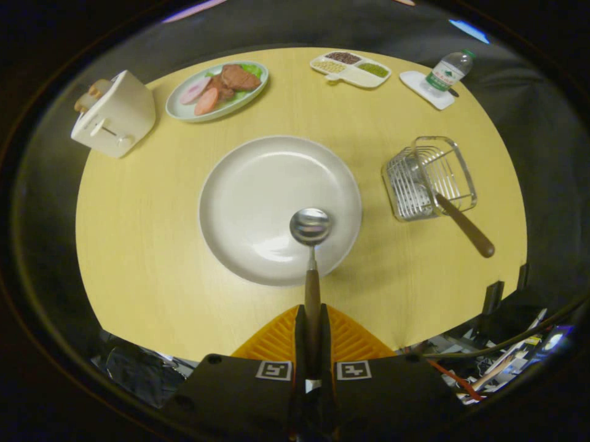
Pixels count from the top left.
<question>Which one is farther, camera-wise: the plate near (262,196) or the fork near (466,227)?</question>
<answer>My answer is the plate.</answer>
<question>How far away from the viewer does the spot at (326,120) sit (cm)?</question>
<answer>Close to 29.5 centimetres.</answer>
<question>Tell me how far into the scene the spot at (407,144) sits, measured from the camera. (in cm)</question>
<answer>Around 28.6 centimetres.</answer>
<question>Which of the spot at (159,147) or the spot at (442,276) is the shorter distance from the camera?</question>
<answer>The spot at (442,276) is closest.</answer>
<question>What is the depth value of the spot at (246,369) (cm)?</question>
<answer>Its depth is about 5.8 centimetres.</answer>
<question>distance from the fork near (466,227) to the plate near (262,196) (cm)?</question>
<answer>Just about 24.3 centimetres.</answer>
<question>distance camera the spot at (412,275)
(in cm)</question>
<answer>About 25.2 centimetres from the camera.</answer>
